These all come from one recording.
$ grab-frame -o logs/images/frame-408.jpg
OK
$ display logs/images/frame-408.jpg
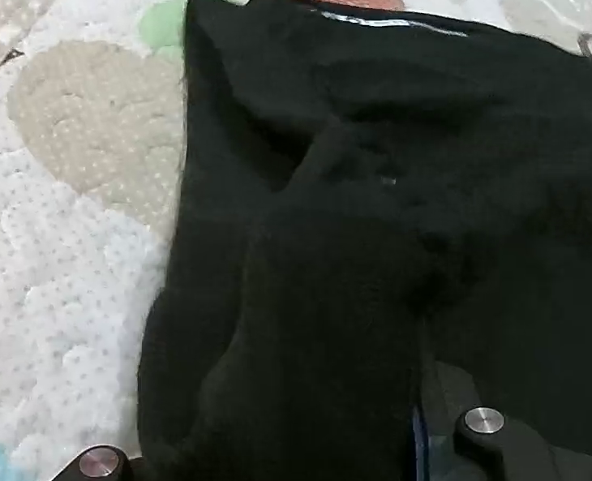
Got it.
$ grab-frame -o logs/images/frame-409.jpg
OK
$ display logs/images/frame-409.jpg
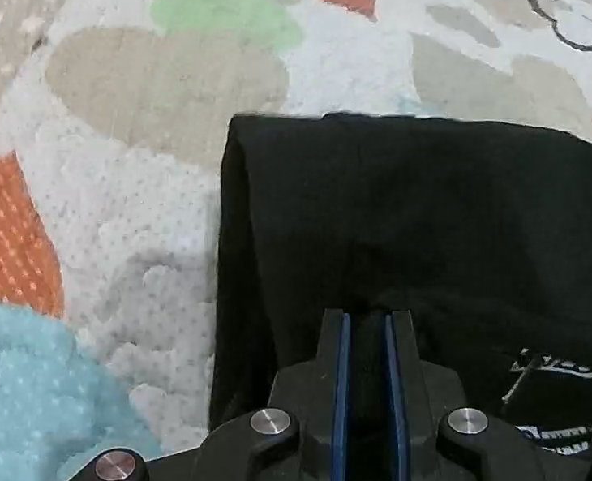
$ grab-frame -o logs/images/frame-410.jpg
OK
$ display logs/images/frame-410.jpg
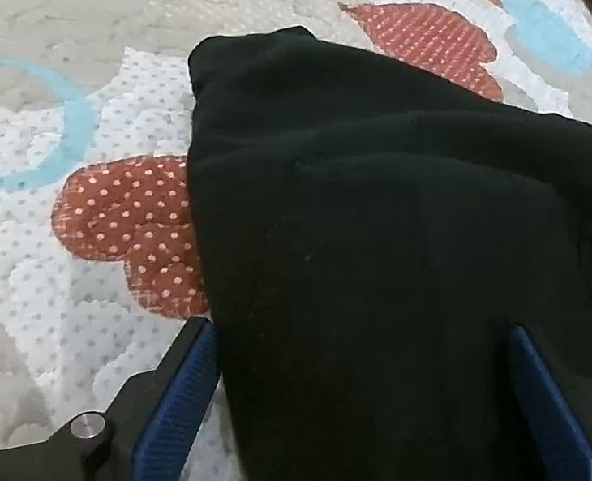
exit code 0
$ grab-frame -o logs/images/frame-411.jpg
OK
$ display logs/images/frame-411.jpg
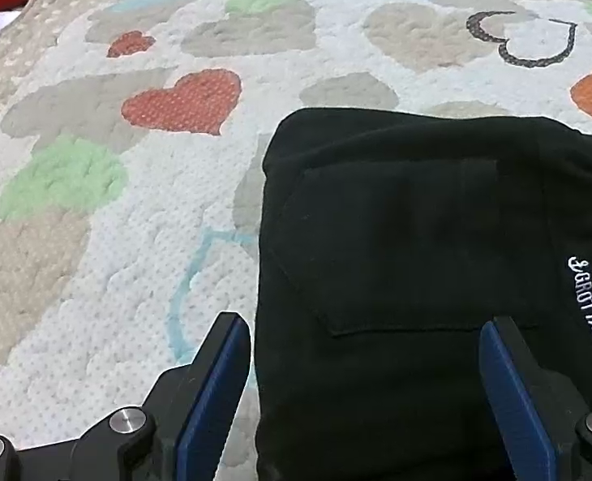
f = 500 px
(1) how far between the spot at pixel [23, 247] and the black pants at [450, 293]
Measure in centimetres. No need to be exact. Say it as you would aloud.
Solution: Twenty-three centimetres.
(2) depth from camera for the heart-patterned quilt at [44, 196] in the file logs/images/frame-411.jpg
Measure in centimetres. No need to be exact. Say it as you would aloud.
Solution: Twenty-nine centimetres.
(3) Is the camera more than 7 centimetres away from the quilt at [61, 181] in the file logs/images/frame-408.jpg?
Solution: Yes.
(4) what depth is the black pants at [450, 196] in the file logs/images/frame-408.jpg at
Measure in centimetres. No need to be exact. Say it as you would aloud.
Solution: Twenty centimetres.
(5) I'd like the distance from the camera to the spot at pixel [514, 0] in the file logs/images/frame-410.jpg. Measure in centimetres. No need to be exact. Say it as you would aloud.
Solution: Thirty-one centimetres.
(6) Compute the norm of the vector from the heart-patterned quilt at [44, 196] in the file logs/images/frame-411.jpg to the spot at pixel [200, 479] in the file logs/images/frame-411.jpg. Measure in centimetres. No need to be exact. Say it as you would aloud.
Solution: Twenty-seven centimetres.
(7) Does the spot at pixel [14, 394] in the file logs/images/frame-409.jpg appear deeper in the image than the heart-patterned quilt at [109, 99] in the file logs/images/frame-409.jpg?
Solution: No.
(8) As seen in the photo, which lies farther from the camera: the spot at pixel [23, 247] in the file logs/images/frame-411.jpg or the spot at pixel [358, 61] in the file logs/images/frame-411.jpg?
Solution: The spot at pixel [358, 61] in the file logs/images/frame-411.jpg.
